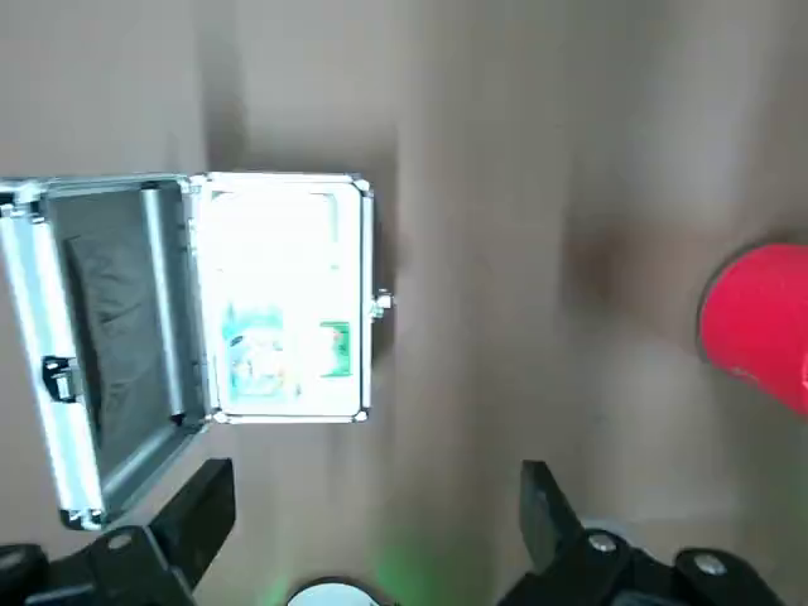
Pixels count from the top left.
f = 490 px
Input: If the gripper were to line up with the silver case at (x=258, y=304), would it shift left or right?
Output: left
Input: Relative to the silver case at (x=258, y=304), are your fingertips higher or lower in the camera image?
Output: lower
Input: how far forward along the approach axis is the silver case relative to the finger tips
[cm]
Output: 35.0 cm
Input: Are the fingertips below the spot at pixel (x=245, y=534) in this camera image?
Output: no
